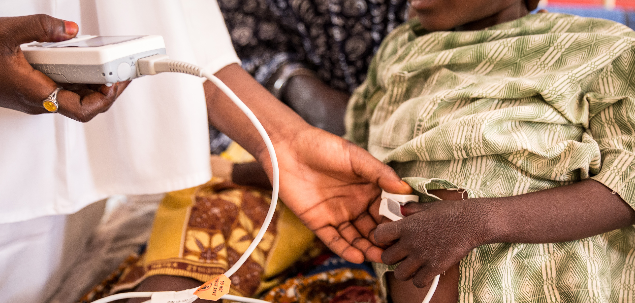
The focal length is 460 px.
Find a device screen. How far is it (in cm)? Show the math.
Location: (99, 41)
Endpoints: (49, 46), (143, 36)
Size in pixels = √((143 − 49)² + (46 − 36)²) = 95 px
Physical size ≈ 9.2 cm
Depth = focal length × physical size ÷ size in pixels = 460 × 9.2 ÷ 95 = 44.5 cm
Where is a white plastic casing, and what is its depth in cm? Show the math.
Location: (93, 58)
Endpoints: (26, 60), (165, 53)
Size in pixels = √((165 − 26)² + (60 − 53)²) = 139 px
Physical size ≈ 13.0 cm
Depth = focal length × physical size ÷ size in pixels = 460 × 13.0 ÷ 139 = 43.0 cm
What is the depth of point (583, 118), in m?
0.527
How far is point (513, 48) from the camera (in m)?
0.561
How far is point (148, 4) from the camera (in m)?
0.538
